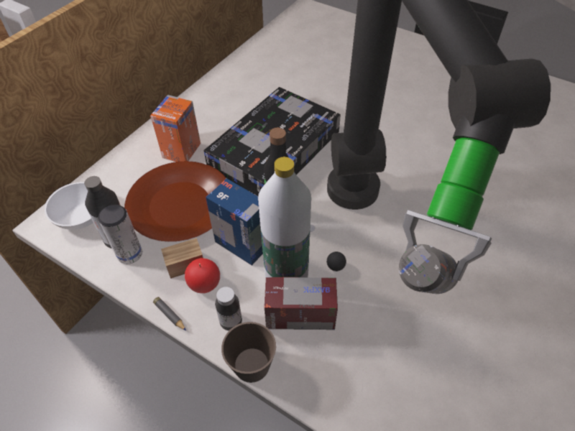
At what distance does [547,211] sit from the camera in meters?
1.112

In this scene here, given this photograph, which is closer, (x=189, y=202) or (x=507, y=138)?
(x=507, y=138)

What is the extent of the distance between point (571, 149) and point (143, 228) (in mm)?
1028

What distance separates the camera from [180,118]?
3.680ft

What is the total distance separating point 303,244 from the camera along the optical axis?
0.890 m

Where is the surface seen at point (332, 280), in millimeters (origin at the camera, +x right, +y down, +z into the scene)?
(81, 117, 911)

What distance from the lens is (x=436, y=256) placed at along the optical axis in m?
0.632

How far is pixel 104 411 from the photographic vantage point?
1.526 metres

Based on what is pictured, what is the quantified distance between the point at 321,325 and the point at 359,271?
154 mm

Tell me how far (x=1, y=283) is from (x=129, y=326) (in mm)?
523

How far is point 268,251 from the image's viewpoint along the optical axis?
2.968ft

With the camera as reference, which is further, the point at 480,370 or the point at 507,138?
the point at 480,370

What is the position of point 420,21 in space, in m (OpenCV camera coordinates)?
(0.182, -0.266, 0.693)

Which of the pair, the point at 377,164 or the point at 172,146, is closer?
the point at 377,164

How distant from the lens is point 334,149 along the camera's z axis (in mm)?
1056

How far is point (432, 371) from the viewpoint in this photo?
88.8cm

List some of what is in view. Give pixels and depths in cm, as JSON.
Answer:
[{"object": "marker", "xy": [168, 312], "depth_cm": 94.8}, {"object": "block", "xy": [181, 256], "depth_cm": 99.0}]

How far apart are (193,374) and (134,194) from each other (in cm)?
72.0
